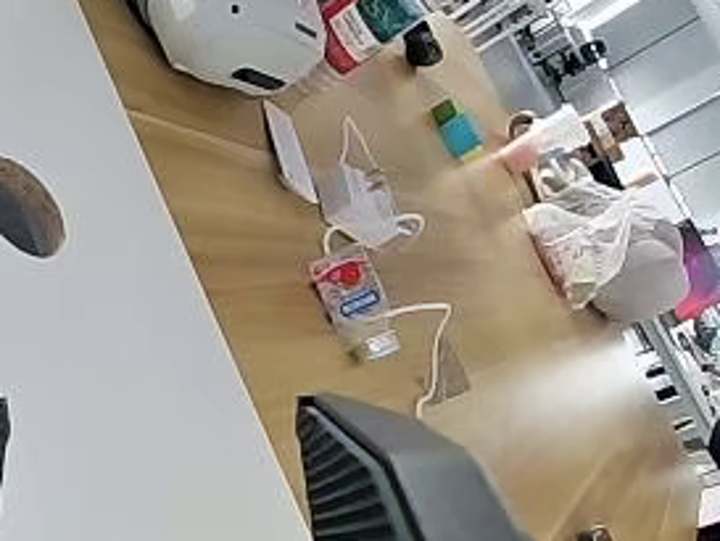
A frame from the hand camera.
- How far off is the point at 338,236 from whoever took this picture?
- Approximately 67.2 cm.
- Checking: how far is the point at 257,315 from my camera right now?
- Approximately 47.9 cm.
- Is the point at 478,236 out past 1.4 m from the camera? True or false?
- False.
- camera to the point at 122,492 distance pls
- Approximately 29.9 cm.
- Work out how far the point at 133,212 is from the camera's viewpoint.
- Approximately 40.9 cm.
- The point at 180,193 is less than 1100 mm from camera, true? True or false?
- True.
